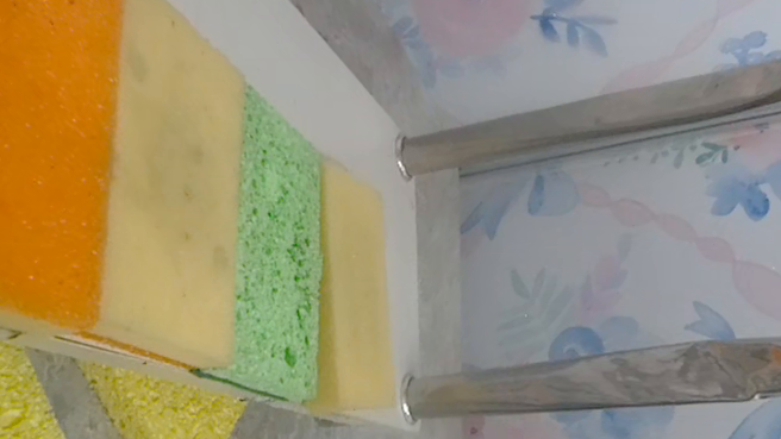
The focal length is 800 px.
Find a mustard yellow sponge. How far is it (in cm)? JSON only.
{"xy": [179, 420], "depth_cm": 37.5}
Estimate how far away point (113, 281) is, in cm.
24.4
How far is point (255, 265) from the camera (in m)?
0.325
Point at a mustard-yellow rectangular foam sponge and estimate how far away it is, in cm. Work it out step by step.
Position in the image: (179, 148)
Edges: (161, 356), (192, 29)
Size in pixels = √((192 - 161)² + (356 - 29)²) = 328 px
Actual size ≈ 11.5 cm
Distance = focal length × actual size / size in pixels = 800 × 11.5 / 328 = 28.0 cm
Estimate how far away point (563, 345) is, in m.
0.897
